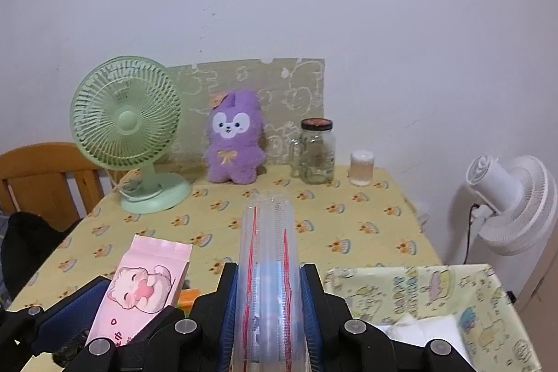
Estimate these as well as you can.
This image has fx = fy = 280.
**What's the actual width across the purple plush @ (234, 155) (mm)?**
About 122 millimeters

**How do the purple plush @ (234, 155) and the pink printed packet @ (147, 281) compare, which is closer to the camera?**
The pink printed packet

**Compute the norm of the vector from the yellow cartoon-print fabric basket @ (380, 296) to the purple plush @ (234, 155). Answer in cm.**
About 45.7 centimeters

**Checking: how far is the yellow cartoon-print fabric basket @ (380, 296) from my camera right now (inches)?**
About 10.5 inches

